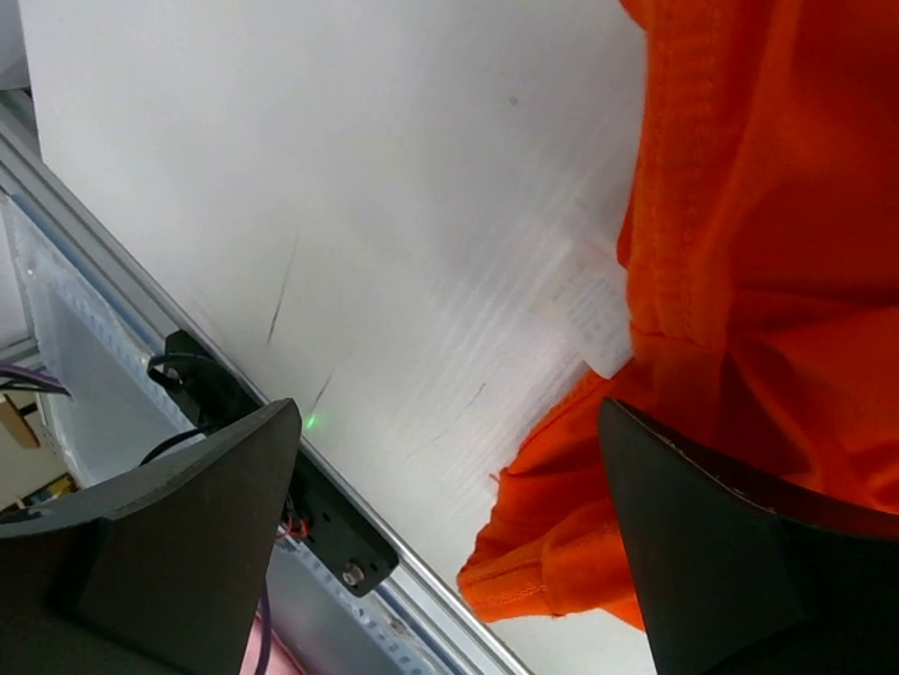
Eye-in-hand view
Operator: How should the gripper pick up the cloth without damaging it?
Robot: Pinch a fold of the fabric gently and lift it slowly so the stitching isn't strained.
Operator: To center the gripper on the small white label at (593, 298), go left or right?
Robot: right
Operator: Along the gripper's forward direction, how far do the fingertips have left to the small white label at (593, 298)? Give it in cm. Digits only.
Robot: 3.4
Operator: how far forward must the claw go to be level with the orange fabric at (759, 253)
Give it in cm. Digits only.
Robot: 1.0
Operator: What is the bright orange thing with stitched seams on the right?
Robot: A piece of fabric, likely a garment
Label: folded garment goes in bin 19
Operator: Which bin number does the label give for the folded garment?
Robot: The label says the folded garment goes in bin 19.
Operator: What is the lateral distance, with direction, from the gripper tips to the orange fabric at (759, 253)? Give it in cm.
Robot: right by 6.8
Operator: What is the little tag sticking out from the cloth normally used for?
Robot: Giving care or product information
